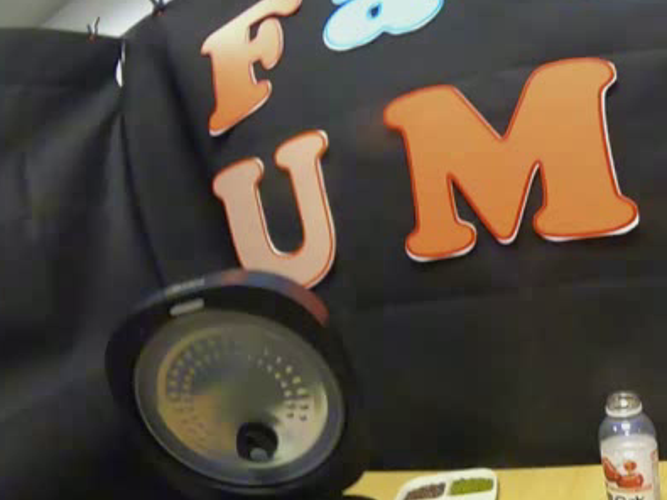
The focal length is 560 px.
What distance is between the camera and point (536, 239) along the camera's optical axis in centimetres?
75.2

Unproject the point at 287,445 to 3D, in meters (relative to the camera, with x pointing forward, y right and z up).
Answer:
(0.493, -0.053, -0.203)

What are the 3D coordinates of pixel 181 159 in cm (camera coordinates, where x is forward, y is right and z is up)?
(121.4, -36.9, 24.9)

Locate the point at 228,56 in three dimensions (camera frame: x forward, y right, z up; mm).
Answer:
(1109, -274, 480)

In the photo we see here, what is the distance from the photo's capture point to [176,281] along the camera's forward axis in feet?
4.033

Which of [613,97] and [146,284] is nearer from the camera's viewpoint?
[613,97]

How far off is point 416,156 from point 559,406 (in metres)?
0.509

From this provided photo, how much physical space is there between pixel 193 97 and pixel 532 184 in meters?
0.815

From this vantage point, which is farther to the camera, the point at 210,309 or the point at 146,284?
the point at 146,284

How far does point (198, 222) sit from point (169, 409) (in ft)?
2.467

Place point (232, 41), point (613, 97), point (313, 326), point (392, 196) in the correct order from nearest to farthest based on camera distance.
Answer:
point (313, 326) < point (613, 97) < point (392, 196) < point (232, 41)

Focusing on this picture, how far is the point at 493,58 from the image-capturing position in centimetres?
78.4

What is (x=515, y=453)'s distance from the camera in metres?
0.785

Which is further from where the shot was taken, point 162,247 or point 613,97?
point 162,247

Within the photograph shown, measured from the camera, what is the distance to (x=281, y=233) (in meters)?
1.035

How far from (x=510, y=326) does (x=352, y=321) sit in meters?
0.293

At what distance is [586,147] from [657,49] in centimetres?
20.5

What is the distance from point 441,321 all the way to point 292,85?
58.7 centimetres

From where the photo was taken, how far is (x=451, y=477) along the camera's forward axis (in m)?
0.779

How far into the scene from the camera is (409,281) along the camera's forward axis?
880 mm

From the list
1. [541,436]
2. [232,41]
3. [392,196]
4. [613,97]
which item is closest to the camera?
[613,97]

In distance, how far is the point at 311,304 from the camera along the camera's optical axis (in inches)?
17.48

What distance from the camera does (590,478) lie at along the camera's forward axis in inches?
25.31
